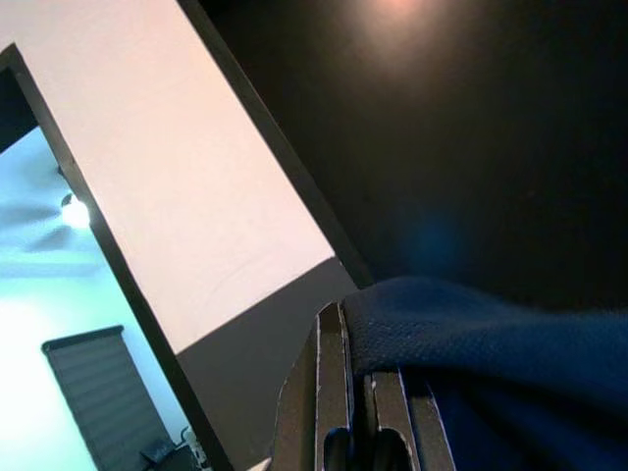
how far apart the surface at [317, 210] and the surface at [602, 370]
Give it in millimetres.
672 mm
What is the distance between the camera and the surface at [317, 210] (millimetres)?
737 mm
What's the depth of the surface at [602, 370] in this frame (millimetres)?
70 mm
